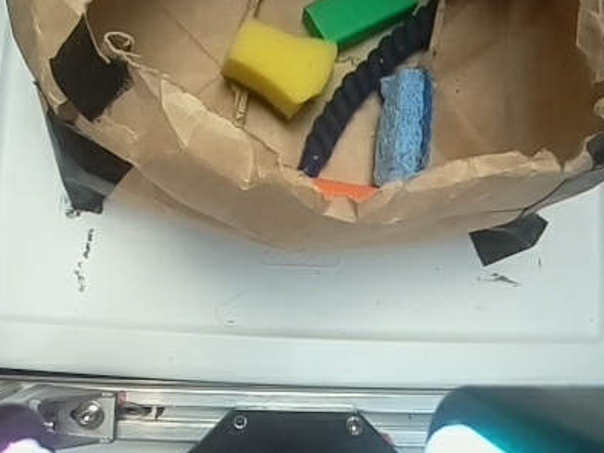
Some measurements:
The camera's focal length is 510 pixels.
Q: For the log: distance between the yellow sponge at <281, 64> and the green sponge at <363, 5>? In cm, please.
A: 7.2 cm
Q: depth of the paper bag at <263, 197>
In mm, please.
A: 167 mm
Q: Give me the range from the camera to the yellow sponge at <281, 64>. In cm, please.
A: 26.7 cm
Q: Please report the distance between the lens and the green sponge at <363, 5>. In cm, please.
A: 30.2 cm
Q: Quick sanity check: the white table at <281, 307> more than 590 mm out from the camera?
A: no
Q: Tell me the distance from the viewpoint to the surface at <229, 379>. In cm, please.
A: 27.4 cm
